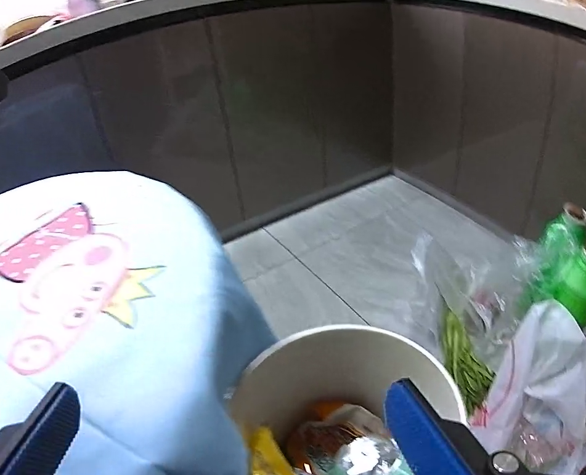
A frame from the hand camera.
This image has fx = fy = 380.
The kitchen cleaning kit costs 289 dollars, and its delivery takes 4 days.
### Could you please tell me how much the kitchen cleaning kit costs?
289 dollars

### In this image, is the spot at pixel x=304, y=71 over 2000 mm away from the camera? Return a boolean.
False

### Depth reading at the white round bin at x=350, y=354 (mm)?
352

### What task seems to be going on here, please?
Putting rubbish in a bin

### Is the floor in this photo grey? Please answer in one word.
Yes

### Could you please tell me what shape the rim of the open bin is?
The rim of the bin is round.

